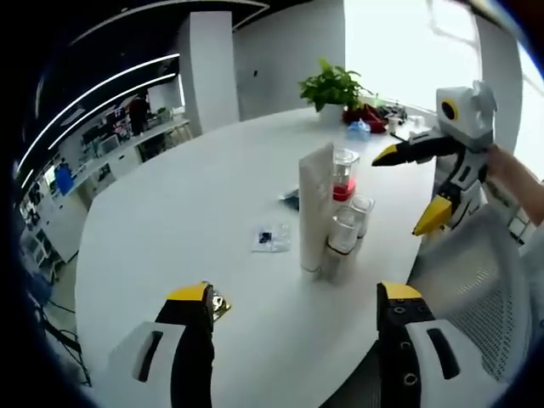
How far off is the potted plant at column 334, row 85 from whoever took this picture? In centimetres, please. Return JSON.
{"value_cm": 76}
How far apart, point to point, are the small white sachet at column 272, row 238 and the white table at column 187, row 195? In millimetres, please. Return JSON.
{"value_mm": 296}
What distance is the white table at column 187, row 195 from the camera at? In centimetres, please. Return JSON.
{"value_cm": 44}
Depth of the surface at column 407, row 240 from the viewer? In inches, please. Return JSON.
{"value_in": 11}
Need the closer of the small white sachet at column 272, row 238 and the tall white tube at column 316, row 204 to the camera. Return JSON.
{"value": "tall white tube"}
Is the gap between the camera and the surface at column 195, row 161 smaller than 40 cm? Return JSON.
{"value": false}
